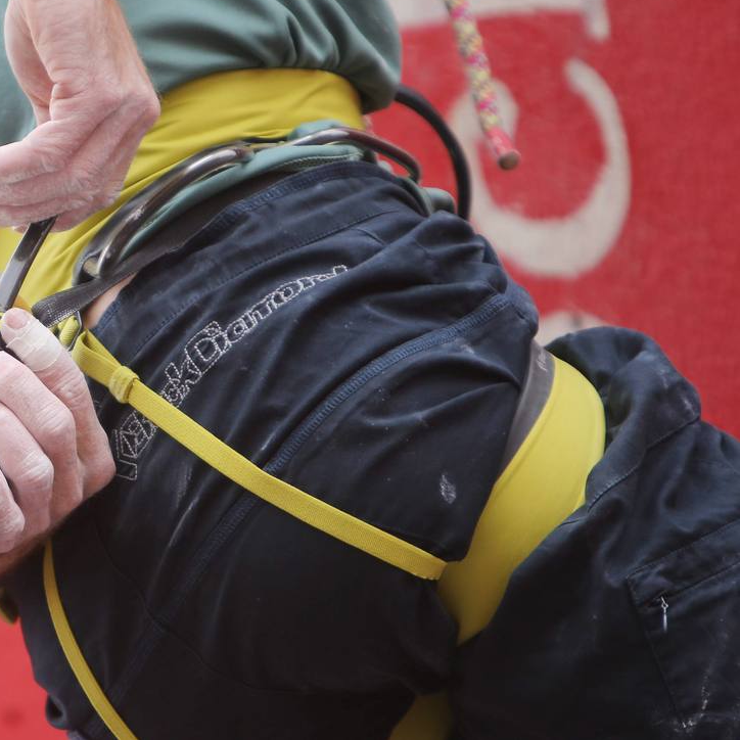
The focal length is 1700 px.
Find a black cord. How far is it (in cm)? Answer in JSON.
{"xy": [445, 139], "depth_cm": 103.1}
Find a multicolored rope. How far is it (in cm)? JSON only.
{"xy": [462, 34], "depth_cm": 109.6}
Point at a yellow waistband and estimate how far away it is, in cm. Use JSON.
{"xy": [182, 140], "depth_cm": 82.7}
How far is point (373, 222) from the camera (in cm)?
81.4
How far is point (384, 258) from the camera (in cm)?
78.4
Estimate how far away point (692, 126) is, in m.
1.38
